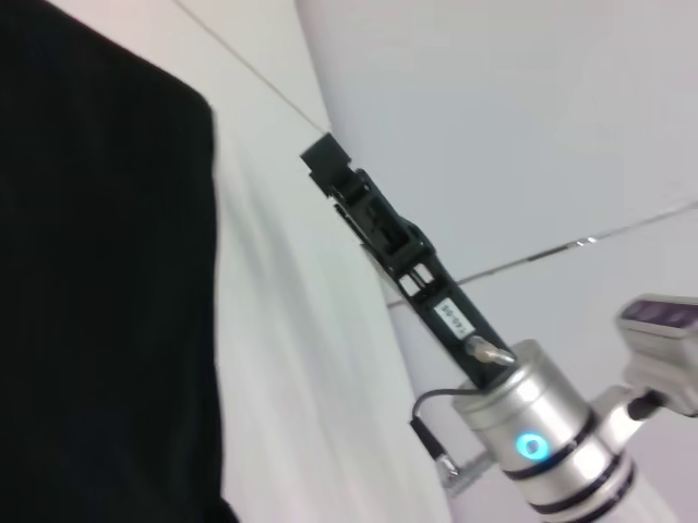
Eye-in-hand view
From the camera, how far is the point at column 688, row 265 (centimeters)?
59.1
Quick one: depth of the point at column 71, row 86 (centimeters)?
26.4
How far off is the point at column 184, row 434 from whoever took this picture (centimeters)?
25.7
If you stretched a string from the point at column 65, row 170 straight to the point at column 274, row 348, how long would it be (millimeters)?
171
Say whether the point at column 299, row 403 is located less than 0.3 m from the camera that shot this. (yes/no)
no
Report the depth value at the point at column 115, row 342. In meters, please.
0.237
